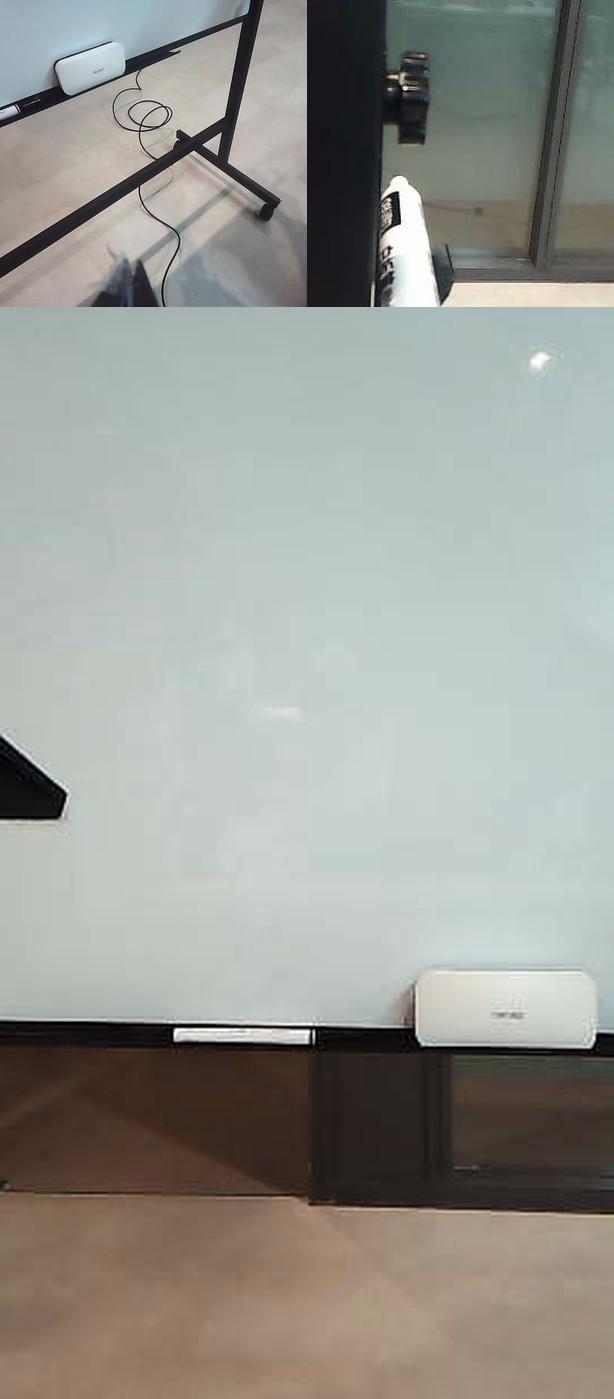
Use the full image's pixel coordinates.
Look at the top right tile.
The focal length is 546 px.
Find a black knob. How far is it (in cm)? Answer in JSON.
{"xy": [410, 95], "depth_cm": 12.3}
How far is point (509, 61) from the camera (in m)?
1.563
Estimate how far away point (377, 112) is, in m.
0.116
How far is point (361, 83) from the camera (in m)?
0.112
